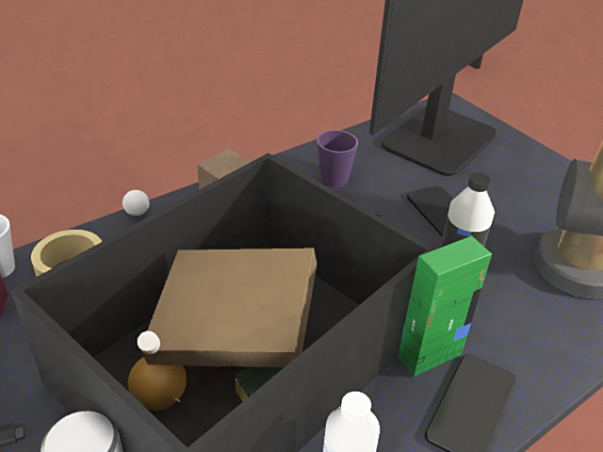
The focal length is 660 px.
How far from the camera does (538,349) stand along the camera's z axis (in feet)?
3.02

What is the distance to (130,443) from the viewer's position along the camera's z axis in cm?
69.2

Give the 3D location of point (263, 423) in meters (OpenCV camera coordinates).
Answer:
(-0.039, 0.202, 0.675)

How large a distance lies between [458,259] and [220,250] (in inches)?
12.13

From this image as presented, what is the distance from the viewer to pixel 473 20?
3.933 ft

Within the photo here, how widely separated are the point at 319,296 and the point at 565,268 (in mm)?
383

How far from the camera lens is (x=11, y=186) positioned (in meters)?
2.71

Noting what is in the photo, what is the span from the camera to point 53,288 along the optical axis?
0.77 m

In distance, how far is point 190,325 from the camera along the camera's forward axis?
0.78m

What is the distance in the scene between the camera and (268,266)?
83.5cm

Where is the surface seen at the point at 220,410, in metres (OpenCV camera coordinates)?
(-0.102, 0.230, 0.826)

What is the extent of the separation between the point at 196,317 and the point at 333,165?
0.47 meters

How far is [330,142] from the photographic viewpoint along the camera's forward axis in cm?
120.1

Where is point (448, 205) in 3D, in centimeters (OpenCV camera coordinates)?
(26.0, -3.6, 115.7)

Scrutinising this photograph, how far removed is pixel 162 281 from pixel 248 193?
0.18 meters

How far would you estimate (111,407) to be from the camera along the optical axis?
2.219 ft

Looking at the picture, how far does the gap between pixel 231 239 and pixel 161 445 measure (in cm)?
41.5

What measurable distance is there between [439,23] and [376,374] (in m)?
0.59
